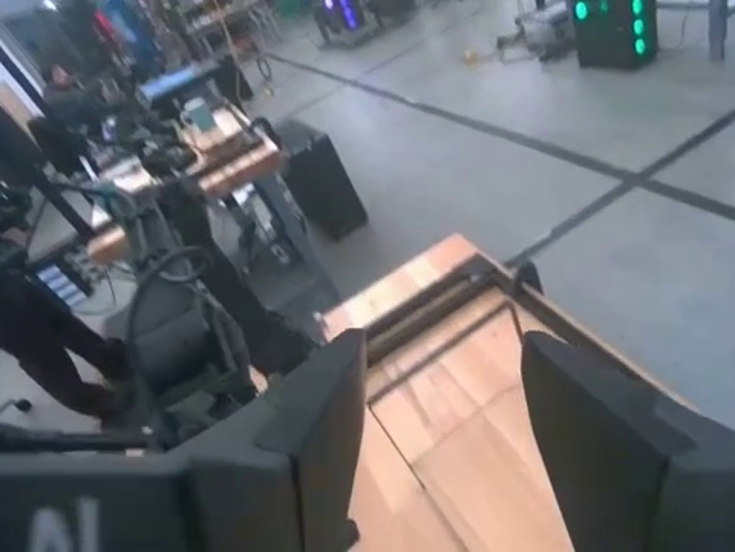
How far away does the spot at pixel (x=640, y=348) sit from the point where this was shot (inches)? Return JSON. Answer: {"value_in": 66.5}
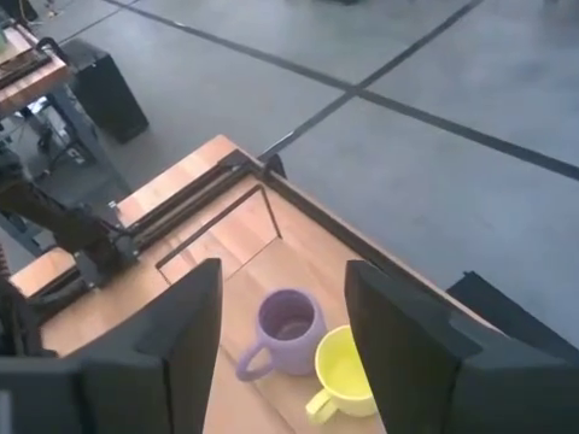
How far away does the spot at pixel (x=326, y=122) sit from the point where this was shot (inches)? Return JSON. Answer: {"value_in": 98.9}
